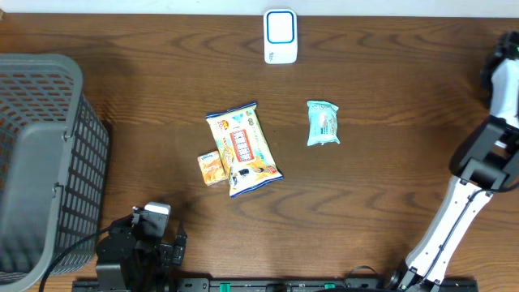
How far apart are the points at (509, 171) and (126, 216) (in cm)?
68.6
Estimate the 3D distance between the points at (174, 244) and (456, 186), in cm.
51.9
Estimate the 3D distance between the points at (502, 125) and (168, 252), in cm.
61.1
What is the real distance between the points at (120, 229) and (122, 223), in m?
0.012
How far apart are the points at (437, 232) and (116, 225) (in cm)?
58.3
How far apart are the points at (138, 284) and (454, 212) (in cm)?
55.8
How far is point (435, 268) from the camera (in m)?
0.679
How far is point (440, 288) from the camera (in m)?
0.676
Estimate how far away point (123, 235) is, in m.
0.565
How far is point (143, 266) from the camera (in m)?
0.611
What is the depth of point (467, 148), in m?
0.660
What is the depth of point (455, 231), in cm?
66.8
